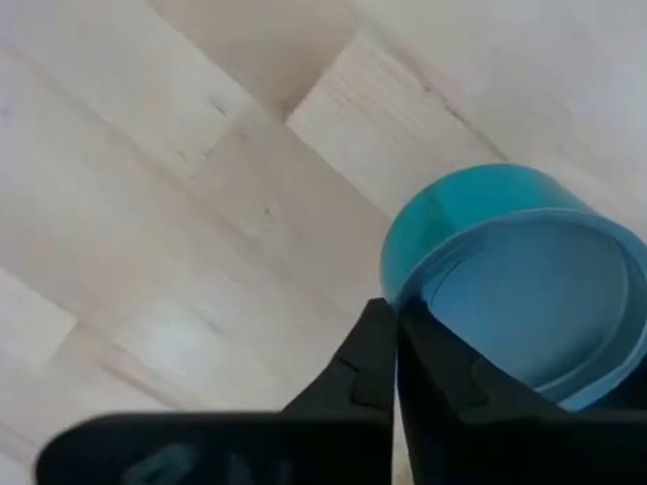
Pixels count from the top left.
Along the camera's viewing axis, the spot at pixel (494,433) is 5 cm out.
Between the spot at pixel (508,266) and the spot at pixel (150,342), the one closer to the camera is the spot at pixel (508,266).
From where the picture was taken, the spot at pixel (58,245) is about 21 cm away.
As far as I can tell, the spot at pixel (516,367) is 12 cm from the camera.
Relative to the camera, the spot at pixel (232,204) sits at a depth of 18 cm.
Straight-line distance, the spot at pixel (508,266) to the spot at pixel (150,342): 18 cm.
